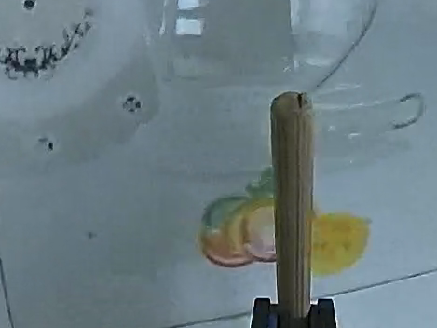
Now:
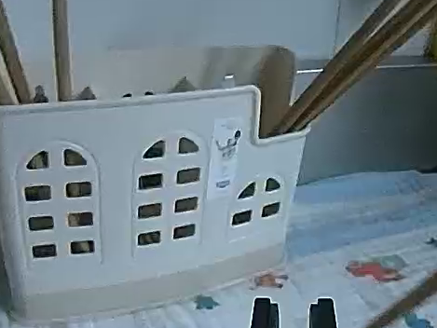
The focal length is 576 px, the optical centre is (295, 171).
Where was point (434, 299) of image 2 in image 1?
out of view
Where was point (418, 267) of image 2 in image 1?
out of view
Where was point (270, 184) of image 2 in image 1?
out of view
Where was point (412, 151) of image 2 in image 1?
out of view
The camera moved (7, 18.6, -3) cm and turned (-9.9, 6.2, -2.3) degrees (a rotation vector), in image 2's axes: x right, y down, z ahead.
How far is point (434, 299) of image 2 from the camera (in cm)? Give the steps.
Match in image 1: out of view, so can't triangulate
Estimated depth ~ 38.1 cm
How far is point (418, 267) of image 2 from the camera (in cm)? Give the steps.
Match in image 1: out of view, so can't triangulate
Estimated depth ~ 41.6 cm
